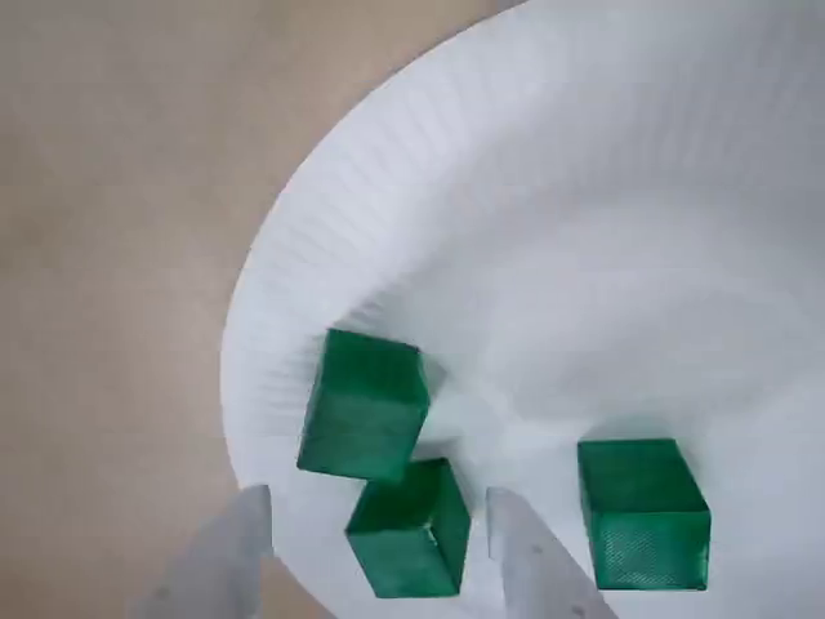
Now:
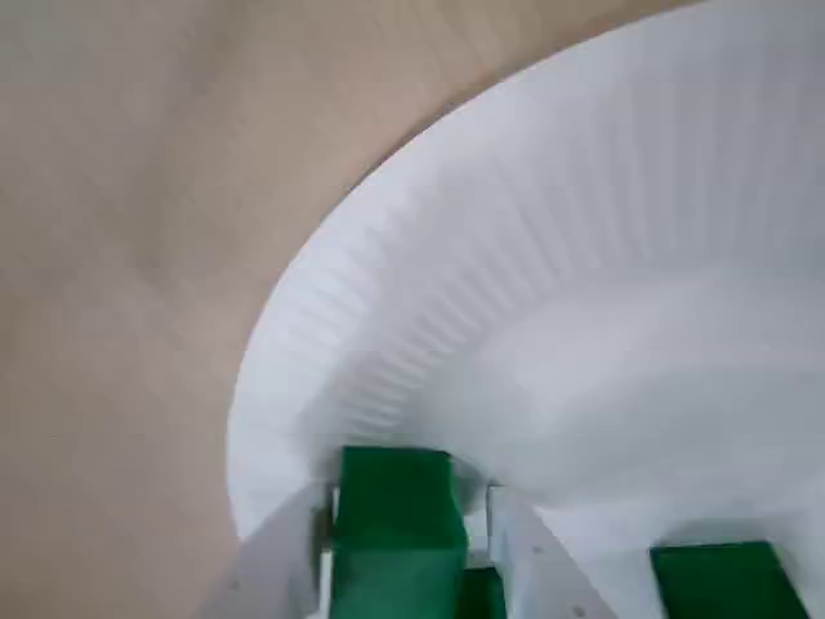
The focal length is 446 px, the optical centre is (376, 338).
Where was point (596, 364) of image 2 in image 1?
[547, 274]
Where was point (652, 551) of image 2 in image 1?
[580, 444]
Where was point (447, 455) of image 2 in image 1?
[418, 350]
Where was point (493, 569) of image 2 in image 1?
[447, 463]
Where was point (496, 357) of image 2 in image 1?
[469, 264]
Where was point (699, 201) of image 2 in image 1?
[634, 136]
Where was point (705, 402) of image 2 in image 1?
[628, 312]
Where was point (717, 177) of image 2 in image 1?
[648, 117]
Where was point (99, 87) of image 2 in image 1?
out of view
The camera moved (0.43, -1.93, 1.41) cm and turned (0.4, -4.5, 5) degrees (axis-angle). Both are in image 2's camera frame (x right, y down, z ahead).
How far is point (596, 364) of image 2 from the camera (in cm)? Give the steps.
In image 1: (547, 274)
Lens distortion: small
With the camera's turn undone = (547, 274) rotated by (-0.4, 4.5, -5) degrees = (582, 258)
Parallax in y = 258 − 364 = -106 px
Pixels from centre = 258 − 338 = -80 px
Depth = (focal length × move down − pixels from centre × move ahead) / parallax = (446 × (-1.93) − (-80) × 1.41) / (-106) = (-860.78 − (-112.8)) / (-106) = -747.98 / (-106) = 7.1 cm
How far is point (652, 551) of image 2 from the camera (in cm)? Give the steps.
In image 1: (580, 444)
Lens distortion: small
With the camera's turn undone = (580, 444) rotated by (-0.4, 4.5, -5) degrees = (634, 431)
Parallax in y = 431 − 551 = -120 px
Pixels from centre = 431 − 338 = 93 px
Depth = (focal length × move down − pixels from centre × move ahead) / parallax = (446 × (-1.93) − 93 × 1.41) / (-120) = (-860.78 − 131.13) / (-120) = -991.91 / (-120) = 8.3 cm
